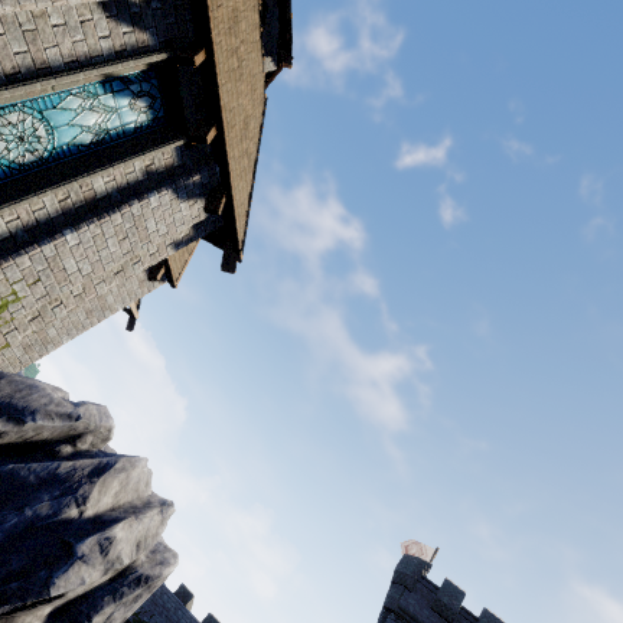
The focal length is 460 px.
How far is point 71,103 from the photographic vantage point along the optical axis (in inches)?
266

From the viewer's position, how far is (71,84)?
6.55 m

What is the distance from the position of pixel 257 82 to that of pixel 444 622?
29699 millimetres

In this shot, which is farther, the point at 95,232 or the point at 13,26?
the point at 95,232

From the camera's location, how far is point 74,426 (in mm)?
8317

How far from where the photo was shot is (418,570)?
28654mm

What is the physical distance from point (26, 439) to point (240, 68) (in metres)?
7.61

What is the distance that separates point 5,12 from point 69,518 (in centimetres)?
705

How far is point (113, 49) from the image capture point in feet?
21.9

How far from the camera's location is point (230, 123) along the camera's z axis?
28.1 feet

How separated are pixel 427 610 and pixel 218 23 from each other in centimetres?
3088

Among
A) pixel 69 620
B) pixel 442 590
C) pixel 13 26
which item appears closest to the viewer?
pixel 13 26

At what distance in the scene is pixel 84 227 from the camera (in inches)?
291

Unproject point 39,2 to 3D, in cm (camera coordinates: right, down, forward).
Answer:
(-322, -372, 558)

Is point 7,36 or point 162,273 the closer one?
point 7,36

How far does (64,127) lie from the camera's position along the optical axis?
6847 millimetres

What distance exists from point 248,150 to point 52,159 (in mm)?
4245

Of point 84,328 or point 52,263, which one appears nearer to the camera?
point 52,263

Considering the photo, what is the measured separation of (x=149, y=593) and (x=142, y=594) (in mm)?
217

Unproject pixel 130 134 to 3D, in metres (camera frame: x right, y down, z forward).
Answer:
(-2.94, -2.94, 7.66)

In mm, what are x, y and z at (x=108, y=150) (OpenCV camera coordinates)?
(-3170, -2579, 7421)

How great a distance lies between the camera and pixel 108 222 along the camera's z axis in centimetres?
768

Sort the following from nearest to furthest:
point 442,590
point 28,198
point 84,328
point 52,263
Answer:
point 28,198 → point 52,263 → point 84,328 → point 442,590
